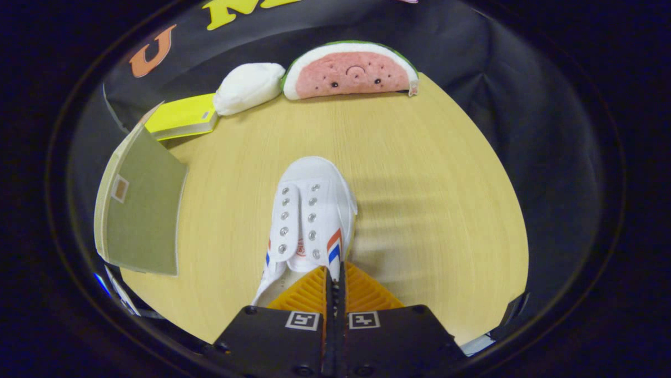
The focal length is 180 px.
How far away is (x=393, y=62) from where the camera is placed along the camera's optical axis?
24.8 centimetres

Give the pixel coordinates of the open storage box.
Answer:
(138, 220)

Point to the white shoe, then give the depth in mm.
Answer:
(311, 220), 150 mm

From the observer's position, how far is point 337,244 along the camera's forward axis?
0.448ft

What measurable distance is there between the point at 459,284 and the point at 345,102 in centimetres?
41.1

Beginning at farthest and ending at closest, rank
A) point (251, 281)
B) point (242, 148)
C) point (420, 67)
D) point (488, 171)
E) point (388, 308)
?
point (420, 67) > point (242, 148) > point (488, 171) > point (251, 281) > point (388, 308)

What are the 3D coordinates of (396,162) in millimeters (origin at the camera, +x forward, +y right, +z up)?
(248, 89, 44)

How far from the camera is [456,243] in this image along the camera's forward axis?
0.574 ft

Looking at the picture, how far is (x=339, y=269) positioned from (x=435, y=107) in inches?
16.49

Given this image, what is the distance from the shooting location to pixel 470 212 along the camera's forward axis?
0.19 meters

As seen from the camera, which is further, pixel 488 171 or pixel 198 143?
pixel 198 143

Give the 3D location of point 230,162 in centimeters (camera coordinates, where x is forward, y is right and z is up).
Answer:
(28.4, -19.2, 5.6)

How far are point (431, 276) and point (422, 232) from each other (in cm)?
6.3

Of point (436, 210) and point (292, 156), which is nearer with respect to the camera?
point (436, 210)

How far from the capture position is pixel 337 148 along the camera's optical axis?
27.1 centimetres

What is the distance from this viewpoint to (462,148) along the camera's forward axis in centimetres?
25.6

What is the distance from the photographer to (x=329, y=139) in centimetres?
28.3

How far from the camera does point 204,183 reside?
26.6cm

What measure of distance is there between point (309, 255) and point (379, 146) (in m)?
0.21
